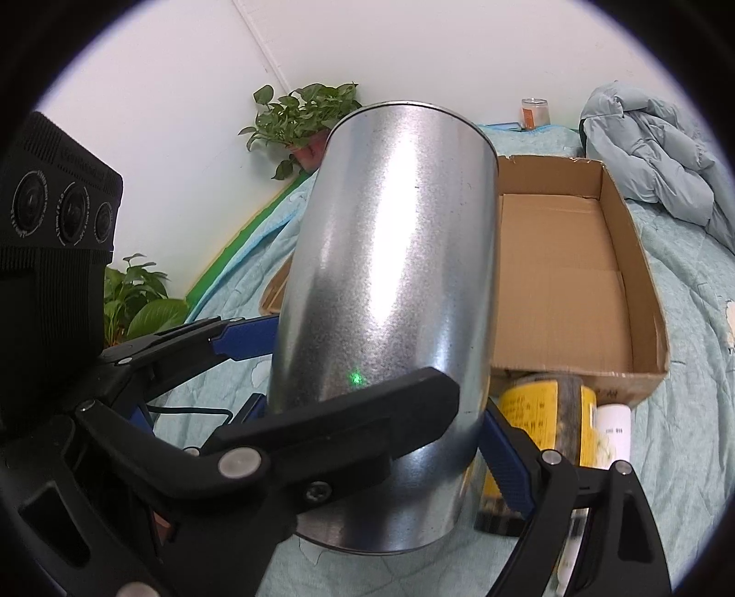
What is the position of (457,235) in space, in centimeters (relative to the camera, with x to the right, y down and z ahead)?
(2.8, -2.6, 8.5)

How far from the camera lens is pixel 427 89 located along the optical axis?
0.694 meters

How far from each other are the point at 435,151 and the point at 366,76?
1001 mm

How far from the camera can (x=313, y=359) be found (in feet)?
0.260

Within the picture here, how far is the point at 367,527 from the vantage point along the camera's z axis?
0.063 meters

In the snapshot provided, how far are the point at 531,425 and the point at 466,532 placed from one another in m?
0.114

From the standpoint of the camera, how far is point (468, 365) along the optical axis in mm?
82

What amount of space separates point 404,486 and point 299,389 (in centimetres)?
4.1

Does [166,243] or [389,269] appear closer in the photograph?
[389,269]

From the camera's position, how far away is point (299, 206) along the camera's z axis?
63.3 cm

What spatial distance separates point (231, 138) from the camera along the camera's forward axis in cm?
72.9

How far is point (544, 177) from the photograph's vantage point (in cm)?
34.3

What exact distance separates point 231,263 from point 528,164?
600 mm

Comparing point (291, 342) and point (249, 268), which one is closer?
point (291, 342)

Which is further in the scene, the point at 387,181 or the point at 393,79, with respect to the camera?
the point at 393,79

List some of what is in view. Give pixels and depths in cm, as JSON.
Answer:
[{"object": "yellow-labelled jar", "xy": [547, 413], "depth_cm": 14.5}]

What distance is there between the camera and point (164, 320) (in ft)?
1.159

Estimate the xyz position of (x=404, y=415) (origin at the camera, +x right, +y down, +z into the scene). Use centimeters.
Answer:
(0.7, 2.1, 5.9)
